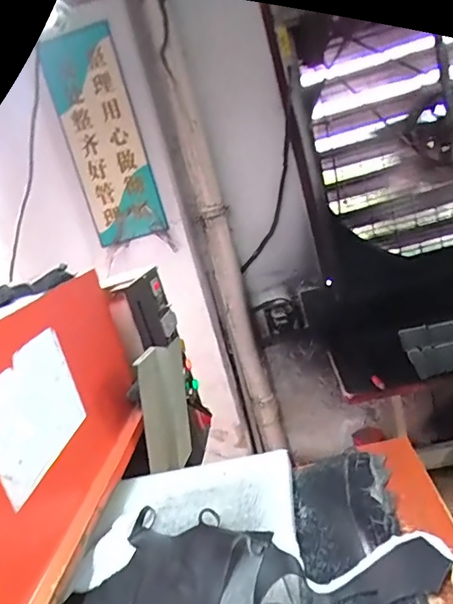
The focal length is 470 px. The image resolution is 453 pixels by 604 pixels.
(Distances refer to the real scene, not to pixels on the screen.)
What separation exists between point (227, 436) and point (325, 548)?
1511mm

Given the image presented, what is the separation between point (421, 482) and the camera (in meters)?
0.719

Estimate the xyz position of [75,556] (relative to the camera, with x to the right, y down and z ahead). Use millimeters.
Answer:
(-205, 348, 647)

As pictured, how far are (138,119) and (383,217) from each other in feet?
3.654

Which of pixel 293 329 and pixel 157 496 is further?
pixel 293 329

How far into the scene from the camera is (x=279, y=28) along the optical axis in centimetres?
141.7

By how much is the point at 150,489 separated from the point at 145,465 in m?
0.062

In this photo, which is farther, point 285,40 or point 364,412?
point 364,412

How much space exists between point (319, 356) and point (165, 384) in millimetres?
1351

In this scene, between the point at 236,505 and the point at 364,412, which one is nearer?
the point at 236,505

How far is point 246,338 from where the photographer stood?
2.091 meters

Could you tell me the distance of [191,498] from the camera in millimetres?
810

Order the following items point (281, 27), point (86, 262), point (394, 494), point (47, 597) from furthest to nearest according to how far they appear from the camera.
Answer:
1. point (86, 262)
2. point (281, 27)
3. point (394, 494)
4. point (47, 597)

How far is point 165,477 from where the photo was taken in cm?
90.1

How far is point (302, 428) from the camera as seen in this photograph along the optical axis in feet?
7.548

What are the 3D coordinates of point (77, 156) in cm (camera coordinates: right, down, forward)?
(-52.7, -51.6, 168.2)

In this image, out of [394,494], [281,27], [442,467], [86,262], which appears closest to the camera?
[394,494]

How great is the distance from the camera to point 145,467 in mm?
923

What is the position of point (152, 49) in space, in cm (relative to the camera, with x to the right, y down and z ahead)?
(-24.0, -81.4, 153.0)

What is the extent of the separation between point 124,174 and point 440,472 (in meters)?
1.825

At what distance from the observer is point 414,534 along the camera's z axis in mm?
618

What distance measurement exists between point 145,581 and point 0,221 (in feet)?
4.800

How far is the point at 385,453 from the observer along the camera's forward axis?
809mm
